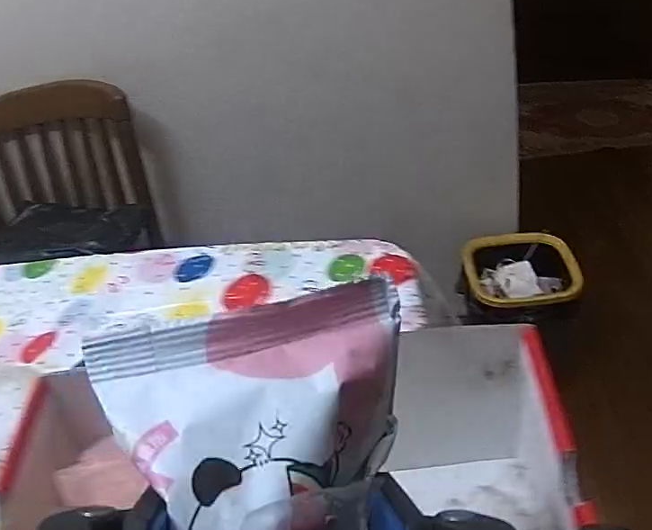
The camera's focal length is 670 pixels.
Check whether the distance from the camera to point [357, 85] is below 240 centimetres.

Yes

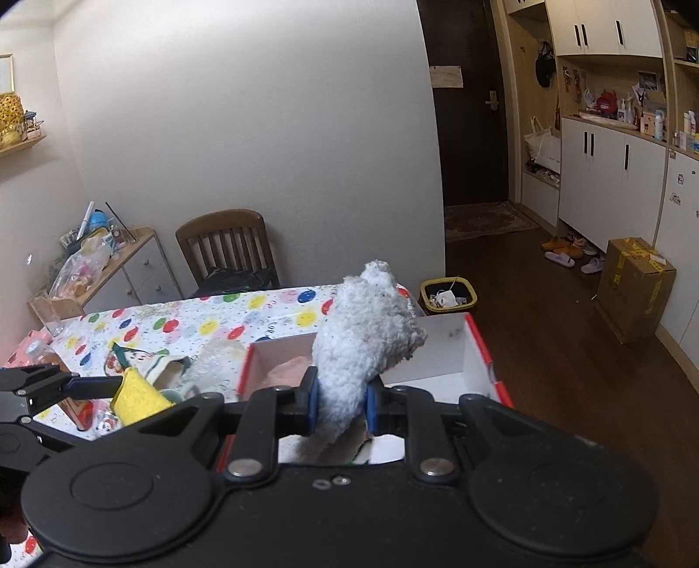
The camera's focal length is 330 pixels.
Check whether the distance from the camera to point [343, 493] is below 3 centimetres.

No

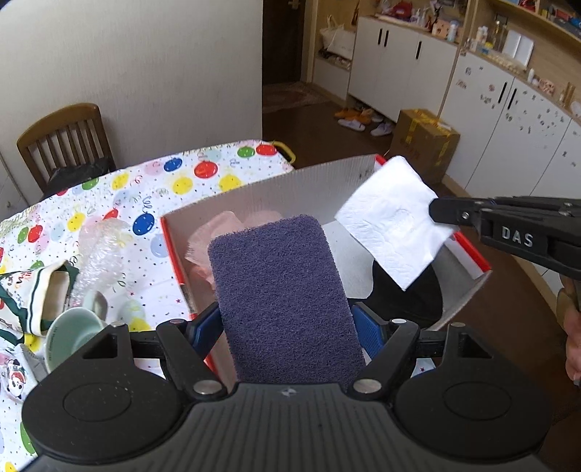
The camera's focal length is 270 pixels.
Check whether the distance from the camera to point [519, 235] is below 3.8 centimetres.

No

